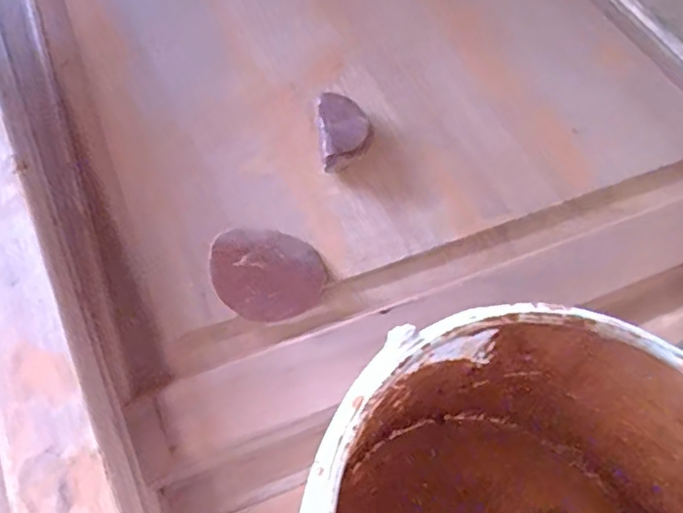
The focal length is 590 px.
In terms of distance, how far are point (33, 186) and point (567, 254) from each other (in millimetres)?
413

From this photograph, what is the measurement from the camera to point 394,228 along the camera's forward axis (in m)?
0.487

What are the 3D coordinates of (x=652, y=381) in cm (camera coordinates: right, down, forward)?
(13.0, 5.2, 24.8)

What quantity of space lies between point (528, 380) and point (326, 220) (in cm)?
24.2

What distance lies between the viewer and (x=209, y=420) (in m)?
0.388

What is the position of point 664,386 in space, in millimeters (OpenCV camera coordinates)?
(133, 54, 245)

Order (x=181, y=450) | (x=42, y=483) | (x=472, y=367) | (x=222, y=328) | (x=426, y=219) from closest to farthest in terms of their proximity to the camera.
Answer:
1. (x=472, y=367)
2. (x=42, y=483)
3. (x=181, y=450)
4. (x=222, y=328)
5. (x=426, y=219)

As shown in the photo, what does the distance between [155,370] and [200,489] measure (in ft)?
0.286

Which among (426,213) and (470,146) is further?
(470,146)

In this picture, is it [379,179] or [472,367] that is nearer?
[472,367]

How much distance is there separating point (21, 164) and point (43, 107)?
0.131m

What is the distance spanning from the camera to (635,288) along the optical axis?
1.524 ft

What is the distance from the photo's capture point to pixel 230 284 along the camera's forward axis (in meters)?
0.440

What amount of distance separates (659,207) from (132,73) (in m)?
0.516

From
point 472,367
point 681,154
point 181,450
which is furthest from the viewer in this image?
point 681,154

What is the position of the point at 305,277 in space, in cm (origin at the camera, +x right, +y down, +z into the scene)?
(-2.7, 1.6, 45.2)

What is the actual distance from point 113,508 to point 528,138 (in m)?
0.471

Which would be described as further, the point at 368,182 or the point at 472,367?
the point at 368,182

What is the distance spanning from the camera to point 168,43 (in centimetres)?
61.8

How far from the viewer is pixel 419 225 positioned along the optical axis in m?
0.491

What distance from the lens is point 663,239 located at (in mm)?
491

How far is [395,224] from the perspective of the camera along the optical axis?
489mm

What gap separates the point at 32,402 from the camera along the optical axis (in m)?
0.337
